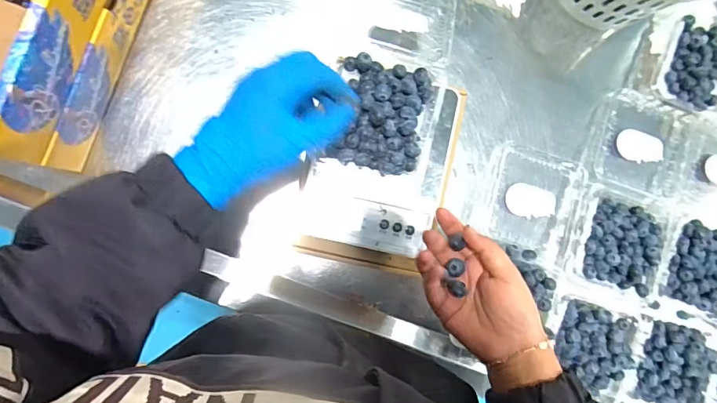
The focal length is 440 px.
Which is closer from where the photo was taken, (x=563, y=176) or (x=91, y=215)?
(x=91, y=215)

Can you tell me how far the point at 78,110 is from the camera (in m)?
0.449

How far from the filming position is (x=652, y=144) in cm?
56.8

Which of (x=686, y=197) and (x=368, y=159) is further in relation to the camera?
(x=686, y=197)

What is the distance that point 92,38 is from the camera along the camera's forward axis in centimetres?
42.9

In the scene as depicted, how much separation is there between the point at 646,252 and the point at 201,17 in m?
0.599

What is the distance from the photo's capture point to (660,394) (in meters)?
0.533

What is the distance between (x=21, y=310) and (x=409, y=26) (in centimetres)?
48.3

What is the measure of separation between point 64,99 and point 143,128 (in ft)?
0.324

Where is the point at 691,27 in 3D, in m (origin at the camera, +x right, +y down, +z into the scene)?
(0.433, -0.226, 0.575)

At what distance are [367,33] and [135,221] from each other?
0.387m

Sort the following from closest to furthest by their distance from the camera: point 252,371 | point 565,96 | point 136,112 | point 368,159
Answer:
1. point 252,371
2. point 368,159
3. point 136,112
4. point 565,96

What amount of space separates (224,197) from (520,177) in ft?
1.250

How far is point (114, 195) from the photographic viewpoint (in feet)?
0.909

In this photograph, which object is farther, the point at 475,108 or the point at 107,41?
the point at 475,108

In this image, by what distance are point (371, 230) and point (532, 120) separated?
263 millimetres

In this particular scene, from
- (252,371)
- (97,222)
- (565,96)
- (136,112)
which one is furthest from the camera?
(565,96)

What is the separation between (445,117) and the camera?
462 millimetres

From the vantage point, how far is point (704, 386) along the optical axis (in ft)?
1.812

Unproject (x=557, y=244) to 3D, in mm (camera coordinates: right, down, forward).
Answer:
(249, 54, 553)

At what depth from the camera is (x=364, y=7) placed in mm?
553

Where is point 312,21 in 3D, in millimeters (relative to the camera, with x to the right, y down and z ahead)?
(-57, -222, 544)

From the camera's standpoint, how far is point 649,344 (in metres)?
0.541
